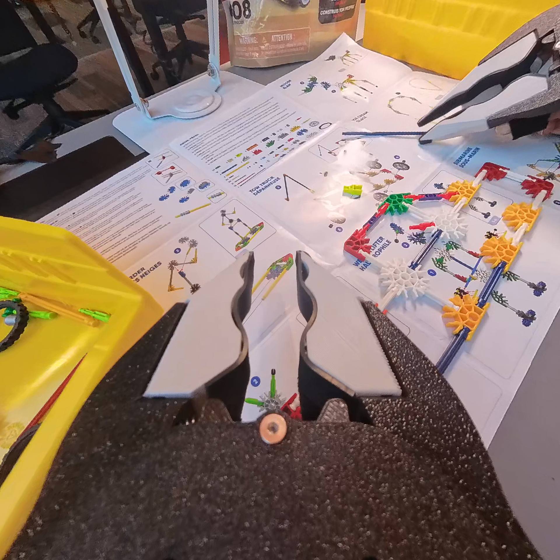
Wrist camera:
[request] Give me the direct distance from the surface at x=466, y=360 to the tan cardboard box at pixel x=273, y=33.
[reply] Approx. 539 mm
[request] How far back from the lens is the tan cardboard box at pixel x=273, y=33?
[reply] Approx. 391 mm
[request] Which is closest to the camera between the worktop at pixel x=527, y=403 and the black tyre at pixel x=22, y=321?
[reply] The worktop
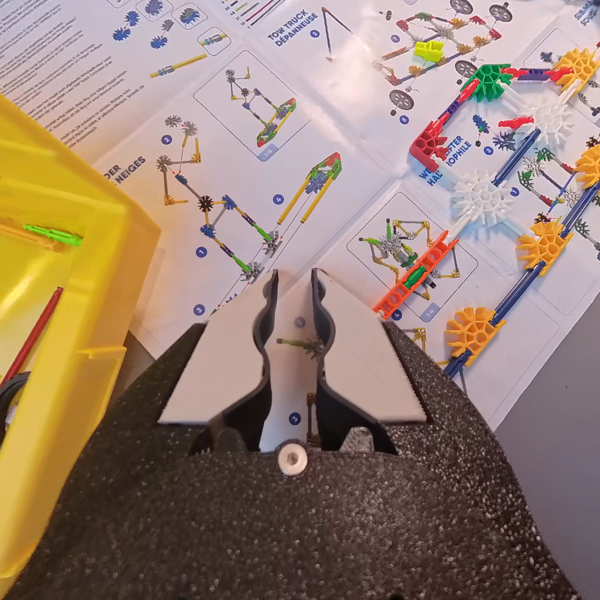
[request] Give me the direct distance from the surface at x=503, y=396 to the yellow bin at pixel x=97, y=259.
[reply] Approx. 223 mm
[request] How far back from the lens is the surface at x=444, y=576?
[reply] Approx. 38 mm
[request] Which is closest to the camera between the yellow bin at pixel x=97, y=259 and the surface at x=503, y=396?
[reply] The yellow bin at pixel x=97, y=259
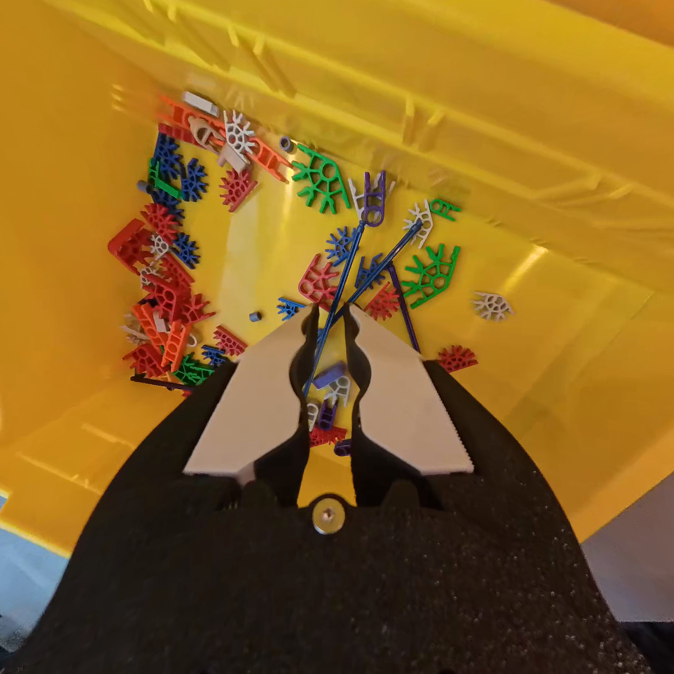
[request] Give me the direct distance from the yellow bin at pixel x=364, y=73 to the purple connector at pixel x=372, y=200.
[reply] Approx. 76 mm
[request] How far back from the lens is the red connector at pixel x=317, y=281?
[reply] Approx. 156 mm
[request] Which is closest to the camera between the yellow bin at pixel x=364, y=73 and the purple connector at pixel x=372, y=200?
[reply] The yellow bin
